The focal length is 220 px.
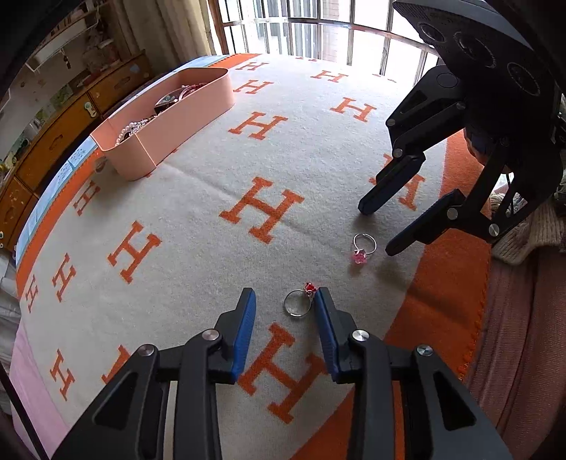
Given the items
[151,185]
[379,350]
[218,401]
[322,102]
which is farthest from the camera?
[322,102]

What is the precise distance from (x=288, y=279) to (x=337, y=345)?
0.063 meters

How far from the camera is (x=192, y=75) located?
23.7 centimetres

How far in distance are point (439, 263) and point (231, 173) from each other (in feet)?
0.596

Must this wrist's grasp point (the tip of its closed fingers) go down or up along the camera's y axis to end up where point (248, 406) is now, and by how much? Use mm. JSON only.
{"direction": "down", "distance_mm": 64}

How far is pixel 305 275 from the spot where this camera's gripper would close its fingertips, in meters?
0.020

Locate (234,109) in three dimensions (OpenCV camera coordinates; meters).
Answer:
(-0.058, -0.159, 0.227)

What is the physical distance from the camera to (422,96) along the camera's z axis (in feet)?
0.351

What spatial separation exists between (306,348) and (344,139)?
18.2cm

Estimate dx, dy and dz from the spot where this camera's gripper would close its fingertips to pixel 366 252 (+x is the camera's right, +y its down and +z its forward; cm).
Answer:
(5.7, -2.6, 0.7)

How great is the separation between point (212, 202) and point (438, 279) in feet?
0.594

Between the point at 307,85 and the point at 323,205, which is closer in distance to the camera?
the point at 323,205

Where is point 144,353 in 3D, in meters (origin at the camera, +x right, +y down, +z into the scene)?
(-0.052, 0.043, 0.062)

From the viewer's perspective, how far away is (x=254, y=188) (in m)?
0.167

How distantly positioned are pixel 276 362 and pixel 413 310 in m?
0.092

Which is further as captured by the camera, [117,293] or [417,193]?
[417,193]

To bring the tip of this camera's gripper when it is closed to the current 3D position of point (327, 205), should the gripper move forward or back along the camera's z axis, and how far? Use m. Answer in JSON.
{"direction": "forward", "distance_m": 0.025}

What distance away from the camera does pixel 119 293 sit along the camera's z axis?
0.446 ft

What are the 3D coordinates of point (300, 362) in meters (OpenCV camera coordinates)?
(0.011, 0.071, 0.112)

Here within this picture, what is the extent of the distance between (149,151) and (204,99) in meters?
0.082

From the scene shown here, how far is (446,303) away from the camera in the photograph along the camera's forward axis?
0.379 ft

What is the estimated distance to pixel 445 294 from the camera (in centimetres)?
11.8

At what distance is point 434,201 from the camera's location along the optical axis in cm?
15.1

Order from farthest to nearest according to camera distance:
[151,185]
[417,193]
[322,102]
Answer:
1. [322,102]
2. [151,185]
3. [417,193]

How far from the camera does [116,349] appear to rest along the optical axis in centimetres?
11.6

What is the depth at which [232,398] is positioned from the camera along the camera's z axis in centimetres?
10.3

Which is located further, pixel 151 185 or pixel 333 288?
pixel 151 185
